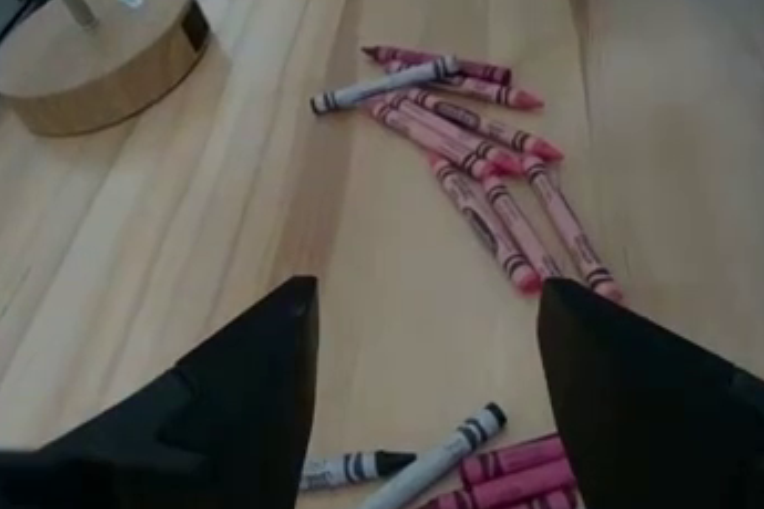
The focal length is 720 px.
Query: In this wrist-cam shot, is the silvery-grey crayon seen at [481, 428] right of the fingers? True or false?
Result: true
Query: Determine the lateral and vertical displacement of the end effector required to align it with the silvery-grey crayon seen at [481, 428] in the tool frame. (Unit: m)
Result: It's 0.026 m to the right and 0.098 m down in the gripper's frame.
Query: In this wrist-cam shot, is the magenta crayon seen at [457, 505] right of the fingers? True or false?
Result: true
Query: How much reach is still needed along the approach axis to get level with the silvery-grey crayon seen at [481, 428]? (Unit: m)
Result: 0.098 m or so.
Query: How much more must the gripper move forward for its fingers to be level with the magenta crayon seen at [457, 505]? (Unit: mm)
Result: About 77 mm along the axis.
